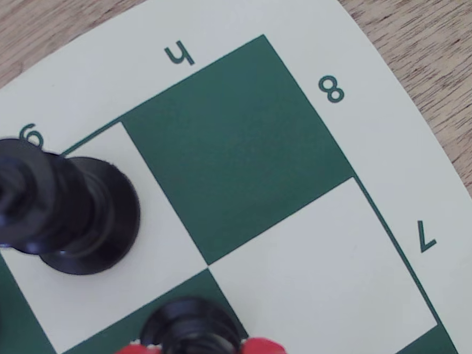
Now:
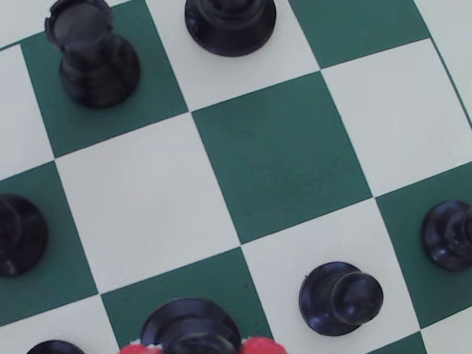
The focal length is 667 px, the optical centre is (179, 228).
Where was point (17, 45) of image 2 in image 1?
out of view
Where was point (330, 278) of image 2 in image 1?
out of view
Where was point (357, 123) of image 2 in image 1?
[265, 326]
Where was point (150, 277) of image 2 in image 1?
out of view
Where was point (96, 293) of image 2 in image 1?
out of view
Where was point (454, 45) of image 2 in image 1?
[388, 177]
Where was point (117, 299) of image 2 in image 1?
out of view
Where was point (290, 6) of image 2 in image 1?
[156, 182]
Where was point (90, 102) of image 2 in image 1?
out of view
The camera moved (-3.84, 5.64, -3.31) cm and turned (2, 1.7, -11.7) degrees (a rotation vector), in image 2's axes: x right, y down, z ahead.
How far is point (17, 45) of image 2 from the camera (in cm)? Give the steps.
Match in image 1: out of view, so can't triangulate
Depth ≈ 17.5 cm
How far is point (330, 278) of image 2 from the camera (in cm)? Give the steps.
Match in image 1: out of view, so can't triangulate
Depth ≈ 15.5 cm
